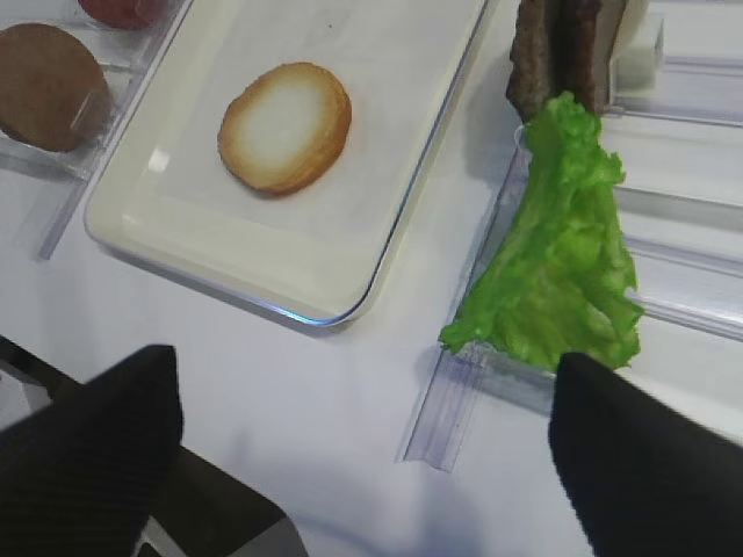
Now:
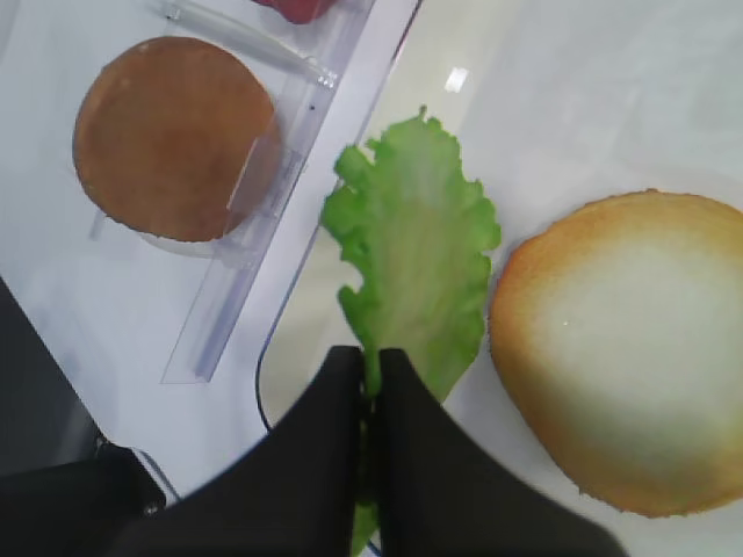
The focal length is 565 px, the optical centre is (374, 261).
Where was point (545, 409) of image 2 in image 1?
[240, 163]
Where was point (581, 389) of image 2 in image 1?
[255, 148]
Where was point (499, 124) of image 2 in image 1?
[229, 66]
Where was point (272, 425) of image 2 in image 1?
[93, 236]
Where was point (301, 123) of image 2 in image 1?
[124, 92]
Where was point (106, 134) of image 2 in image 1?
out of view
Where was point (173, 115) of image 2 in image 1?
[41, 63]
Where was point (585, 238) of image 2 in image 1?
[257, 89]
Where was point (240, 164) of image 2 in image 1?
[81, 104]
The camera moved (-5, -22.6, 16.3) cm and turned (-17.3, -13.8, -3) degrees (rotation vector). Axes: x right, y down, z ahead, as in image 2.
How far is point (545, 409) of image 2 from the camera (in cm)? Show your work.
Same point in image 1: (240, 163)
Lens distortion: small
Without the rotation = (240, 163) rotated by (17.3, 13.8, 3) degrees = (383, -28)
Shift in y = -28 − 409 = -437 px
Pixels from centre = -28 − 261 = -289 px
Depth = (focal length × move down − pixels from centre × move ahead) / shift = (565 × (-22.6) − (-289) × 16.3) / (-437) = (-12769 − (-4710.7)) / (-437) = -8058.3 / (-437) = 18.4 cm
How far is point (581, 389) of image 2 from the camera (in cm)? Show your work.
Same point in image 1: (255, 148)
Lens distortion: small
Without the rotation = (255, 148) rotated by (17.3, 13.8, 3) degrees = (400, -46)
Shift in y = -46 − 389 = -435 px
Pixels from centre = -46 − 261 = -307 px
Depth = (focal length × move down − pixels from centre × move ahead) / shift = (565 × (-22.6) − (-307) × 16.3) / (-435) = (-12769 − (-5004.1)) / (-435) = -7764.9 / (-435) = 17.9 cm
